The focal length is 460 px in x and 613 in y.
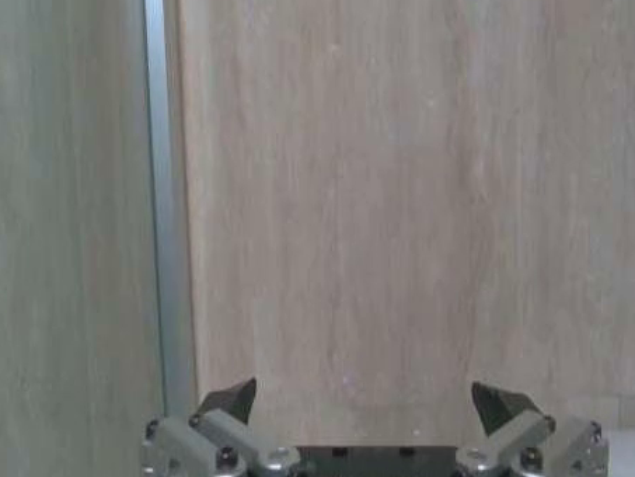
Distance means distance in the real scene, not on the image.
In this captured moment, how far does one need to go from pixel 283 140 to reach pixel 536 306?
366 millimetres

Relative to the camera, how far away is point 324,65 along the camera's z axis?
1.945 feet

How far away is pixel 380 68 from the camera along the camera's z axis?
23.00 inches

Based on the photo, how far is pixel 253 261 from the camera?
0.600m

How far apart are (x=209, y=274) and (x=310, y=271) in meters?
0.133

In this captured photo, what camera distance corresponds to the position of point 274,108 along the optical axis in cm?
60.0

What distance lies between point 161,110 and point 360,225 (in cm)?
27.0

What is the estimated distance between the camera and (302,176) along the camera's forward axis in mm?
594

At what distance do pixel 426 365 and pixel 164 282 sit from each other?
34.4cm

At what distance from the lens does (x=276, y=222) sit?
23.51 inches

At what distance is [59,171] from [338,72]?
0.369 m

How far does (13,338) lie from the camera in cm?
61.3

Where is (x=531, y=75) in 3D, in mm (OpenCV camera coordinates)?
(272, -155, 561)

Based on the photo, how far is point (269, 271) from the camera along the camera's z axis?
1.960ft

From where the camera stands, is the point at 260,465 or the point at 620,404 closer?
the point at 260,465

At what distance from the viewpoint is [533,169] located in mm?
565

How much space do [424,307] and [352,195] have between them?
14.3 cm

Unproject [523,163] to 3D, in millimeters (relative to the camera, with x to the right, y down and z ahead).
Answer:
(263, -72, 565)

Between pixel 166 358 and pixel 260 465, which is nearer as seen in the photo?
pixel 260 465

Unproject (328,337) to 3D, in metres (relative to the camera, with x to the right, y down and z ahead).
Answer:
(0.015, 0.097, 0.590)

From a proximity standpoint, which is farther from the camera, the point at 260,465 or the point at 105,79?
the point at 105,79
